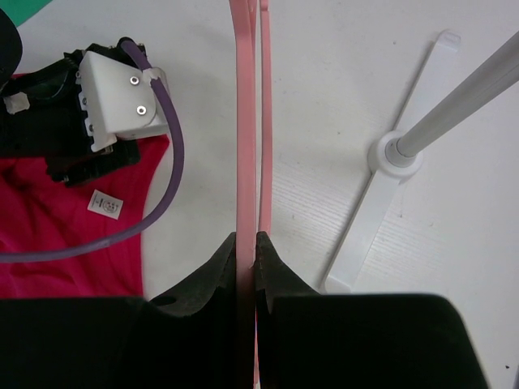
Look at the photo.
> If the red cloth at (44, 214) were nudged toward the picture's centre line, which way would it travel, left or right?
Right.
> Moving the red cloth at (44, 214) which way, left or right, would make it less off-centre in the picture?
Right.
